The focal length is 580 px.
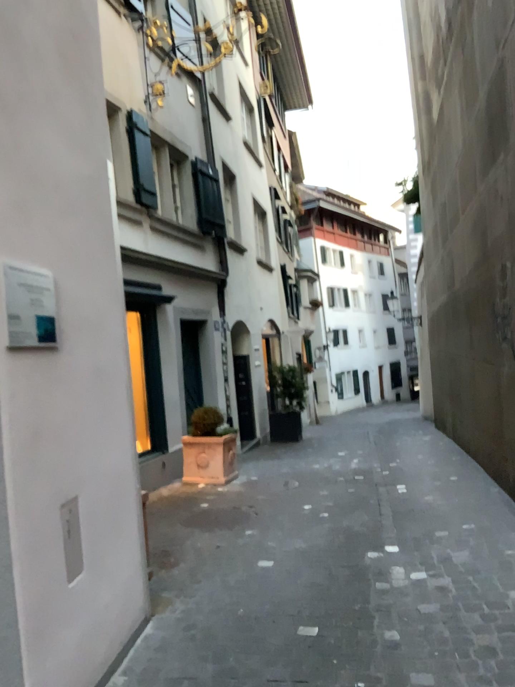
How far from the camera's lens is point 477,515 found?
184 inches

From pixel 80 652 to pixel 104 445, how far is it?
0.85 metres

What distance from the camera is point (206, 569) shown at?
3.74 metres

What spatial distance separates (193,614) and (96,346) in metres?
1.54

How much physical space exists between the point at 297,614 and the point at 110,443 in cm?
134

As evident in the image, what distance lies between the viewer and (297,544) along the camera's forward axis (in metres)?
4.14

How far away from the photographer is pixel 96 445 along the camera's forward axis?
2615 millimetres

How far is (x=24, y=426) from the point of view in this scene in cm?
201

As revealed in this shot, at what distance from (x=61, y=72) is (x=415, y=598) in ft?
10.5

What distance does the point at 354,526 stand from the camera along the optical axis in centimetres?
455

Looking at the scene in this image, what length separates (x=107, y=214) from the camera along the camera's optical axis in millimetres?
3039

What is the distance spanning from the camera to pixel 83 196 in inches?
108

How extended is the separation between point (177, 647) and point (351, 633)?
840mm

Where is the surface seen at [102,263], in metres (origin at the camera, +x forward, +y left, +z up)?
(2.93, 0.79, 0.37)

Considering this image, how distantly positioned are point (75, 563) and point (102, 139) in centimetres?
206

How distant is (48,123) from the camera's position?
94.6 inches

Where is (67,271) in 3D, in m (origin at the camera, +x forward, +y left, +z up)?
(2.46, 0.81, 0.28)

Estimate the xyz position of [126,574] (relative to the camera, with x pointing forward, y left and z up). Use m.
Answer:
(2.84, 0.64, -1.18)
